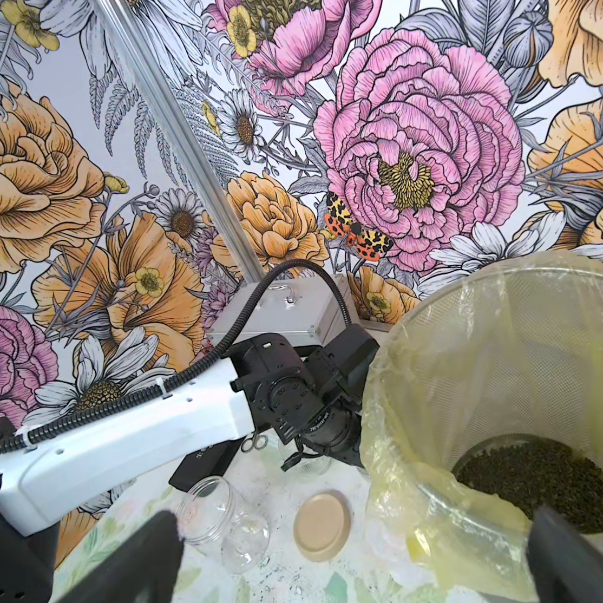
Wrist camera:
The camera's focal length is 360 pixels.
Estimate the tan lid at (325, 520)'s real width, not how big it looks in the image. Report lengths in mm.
Somewhere near 83 millimeters.
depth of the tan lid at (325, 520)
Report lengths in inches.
20.8 inches or so.
